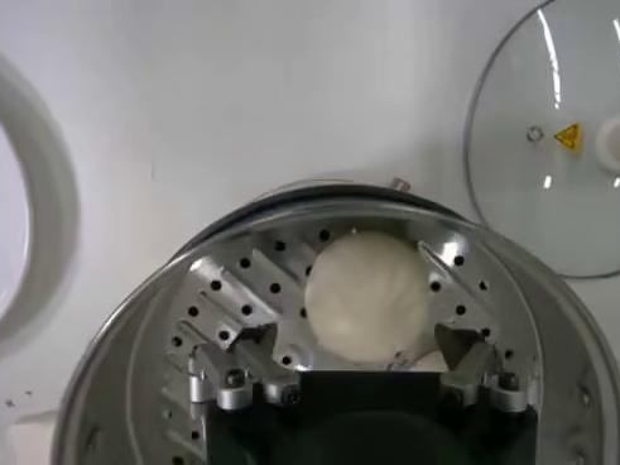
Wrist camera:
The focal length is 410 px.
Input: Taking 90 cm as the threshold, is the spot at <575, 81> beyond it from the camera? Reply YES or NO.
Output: NO.
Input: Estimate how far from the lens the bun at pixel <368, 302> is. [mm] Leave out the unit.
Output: 230
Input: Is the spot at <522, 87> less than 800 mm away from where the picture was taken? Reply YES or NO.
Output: YES.
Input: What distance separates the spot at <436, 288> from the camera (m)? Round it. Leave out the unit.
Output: 0.27
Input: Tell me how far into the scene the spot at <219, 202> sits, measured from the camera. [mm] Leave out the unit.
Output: 399
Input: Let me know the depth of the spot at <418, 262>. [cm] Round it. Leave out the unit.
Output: 24
